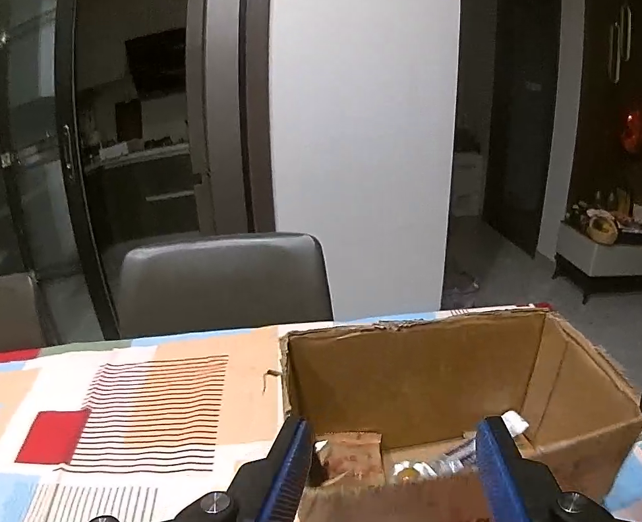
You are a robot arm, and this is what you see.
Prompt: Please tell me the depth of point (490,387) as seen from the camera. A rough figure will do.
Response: 13 inches.

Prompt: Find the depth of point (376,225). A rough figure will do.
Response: 54 inches.

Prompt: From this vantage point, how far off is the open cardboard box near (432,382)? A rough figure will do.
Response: 13 inches.

